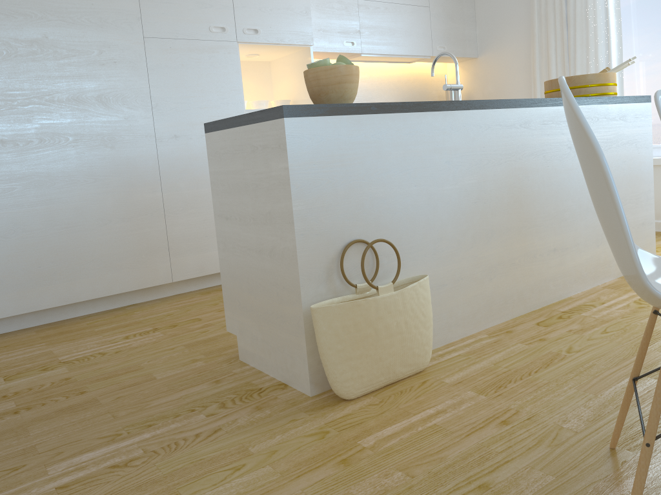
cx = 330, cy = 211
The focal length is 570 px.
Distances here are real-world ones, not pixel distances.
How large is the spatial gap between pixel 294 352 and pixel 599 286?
1.77 metres

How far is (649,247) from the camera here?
3215 mm

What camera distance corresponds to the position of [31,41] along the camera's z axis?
2963 mm

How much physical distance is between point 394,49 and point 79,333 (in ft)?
10.6

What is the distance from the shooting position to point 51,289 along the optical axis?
3.06m

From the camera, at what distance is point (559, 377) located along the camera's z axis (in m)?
1.85

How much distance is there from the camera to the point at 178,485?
1.42 metres

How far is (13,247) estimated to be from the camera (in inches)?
116

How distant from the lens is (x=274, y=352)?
2.04m

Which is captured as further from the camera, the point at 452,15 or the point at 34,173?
the point at 452,15

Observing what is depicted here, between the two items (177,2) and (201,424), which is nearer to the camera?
(201,424)

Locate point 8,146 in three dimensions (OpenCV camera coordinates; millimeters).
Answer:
(-1645, -331, 2914)

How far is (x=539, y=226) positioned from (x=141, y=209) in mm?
2175

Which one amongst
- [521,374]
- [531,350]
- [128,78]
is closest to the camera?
[521,374]

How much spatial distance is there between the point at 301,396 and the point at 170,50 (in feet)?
7.69

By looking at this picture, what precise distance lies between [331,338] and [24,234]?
2.02 metres

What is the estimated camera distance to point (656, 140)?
167 inches

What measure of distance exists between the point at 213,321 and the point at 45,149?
128 cm

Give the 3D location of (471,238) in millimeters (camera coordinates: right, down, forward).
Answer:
(573, 111, 2321)

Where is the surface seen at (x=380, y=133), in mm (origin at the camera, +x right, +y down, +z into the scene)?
(177, -277, 2016)

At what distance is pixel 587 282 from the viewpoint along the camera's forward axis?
9.32 feet

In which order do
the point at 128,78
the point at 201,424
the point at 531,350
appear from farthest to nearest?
1. the point at 128,78
2. the point at 531,350
3. the point at 201,424

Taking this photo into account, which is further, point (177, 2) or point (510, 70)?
point (510, 70)
